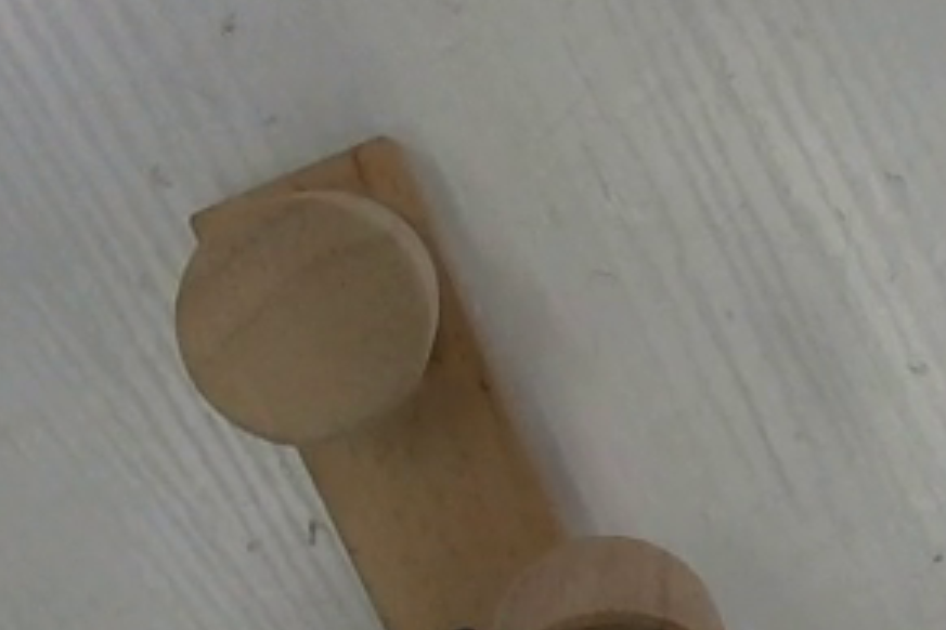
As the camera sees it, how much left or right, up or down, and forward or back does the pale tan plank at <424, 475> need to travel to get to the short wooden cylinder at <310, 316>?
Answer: Left: 0.7 centimetres, up: 1.8 centimetres and back: 3.4 centimetres.
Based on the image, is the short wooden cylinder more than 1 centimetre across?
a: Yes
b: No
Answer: a
